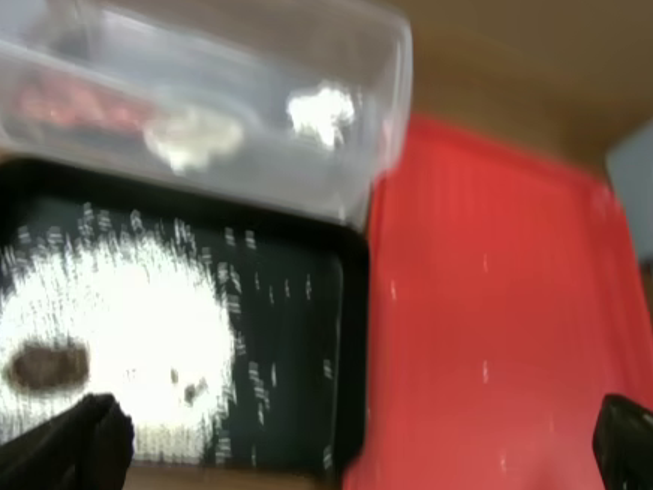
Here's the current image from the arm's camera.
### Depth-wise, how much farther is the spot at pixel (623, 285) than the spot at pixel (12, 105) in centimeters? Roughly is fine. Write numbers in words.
Eleven centimetres

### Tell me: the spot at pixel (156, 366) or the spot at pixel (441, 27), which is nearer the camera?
The spot at pixel (156, 366)

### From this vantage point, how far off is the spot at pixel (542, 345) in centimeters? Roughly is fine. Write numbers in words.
Forty-two centimetres

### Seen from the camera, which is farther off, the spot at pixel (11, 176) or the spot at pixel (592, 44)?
The spot at pixel (592, 44)

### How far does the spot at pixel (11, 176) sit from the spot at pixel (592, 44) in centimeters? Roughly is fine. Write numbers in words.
Sixty-six centimetres

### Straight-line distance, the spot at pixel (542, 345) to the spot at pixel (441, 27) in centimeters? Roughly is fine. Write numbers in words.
Forty-two centimetres

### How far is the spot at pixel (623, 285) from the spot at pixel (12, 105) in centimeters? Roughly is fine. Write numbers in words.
Fifty-eight centimetres

